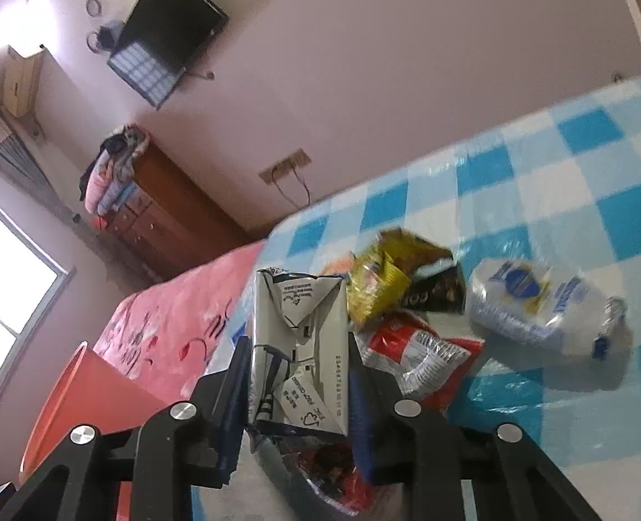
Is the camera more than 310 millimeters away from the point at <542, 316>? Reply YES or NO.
NO
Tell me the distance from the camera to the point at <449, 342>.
154 millimeters
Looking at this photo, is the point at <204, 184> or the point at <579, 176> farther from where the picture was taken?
The point at <204, 184>
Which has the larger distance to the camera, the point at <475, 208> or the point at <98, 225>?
The point at <98, 225>
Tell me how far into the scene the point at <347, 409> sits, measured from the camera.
88 millimeters
